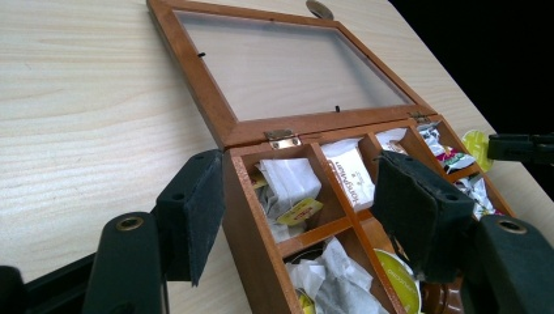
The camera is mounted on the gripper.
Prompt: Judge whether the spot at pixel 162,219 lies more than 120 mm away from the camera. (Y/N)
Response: N.

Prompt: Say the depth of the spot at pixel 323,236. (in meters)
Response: Approximately 0.167 m.

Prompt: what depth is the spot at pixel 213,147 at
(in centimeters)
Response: Approximately 22.8 cm.

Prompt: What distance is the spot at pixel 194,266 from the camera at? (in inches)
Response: Approximately 2.9 in.

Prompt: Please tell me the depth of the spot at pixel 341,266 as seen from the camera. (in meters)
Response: Approximately 0.172 m.

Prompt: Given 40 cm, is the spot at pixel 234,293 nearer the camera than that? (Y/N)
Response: Y.

